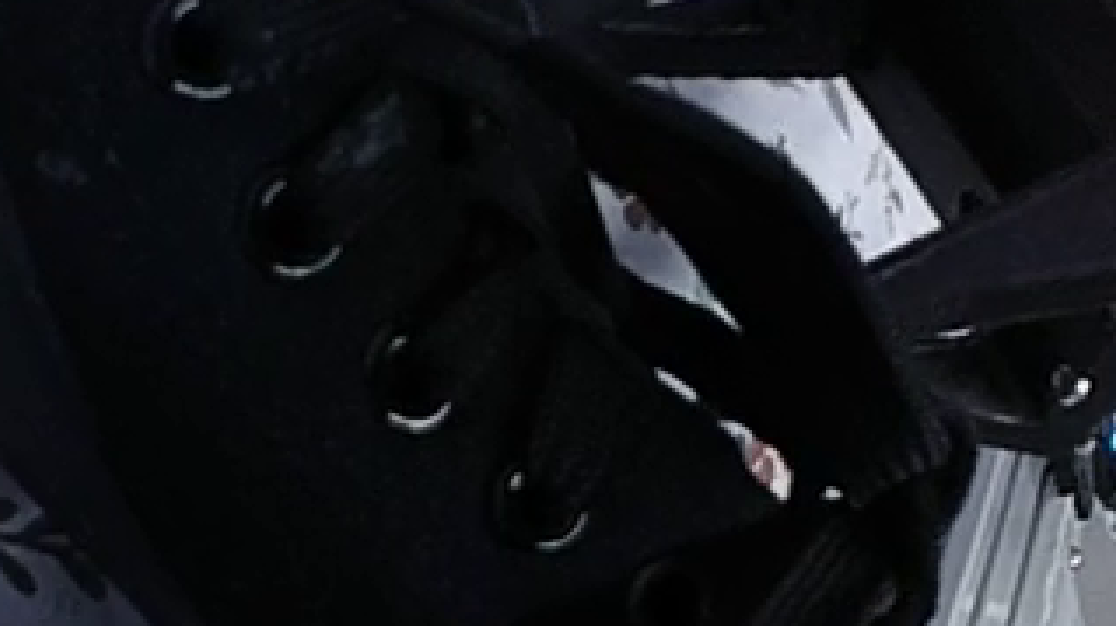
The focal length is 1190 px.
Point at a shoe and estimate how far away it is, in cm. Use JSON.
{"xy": [208, 152], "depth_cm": 9.1}
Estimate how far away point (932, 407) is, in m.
0.103
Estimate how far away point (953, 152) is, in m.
0.208
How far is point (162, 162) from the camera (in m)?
0.090
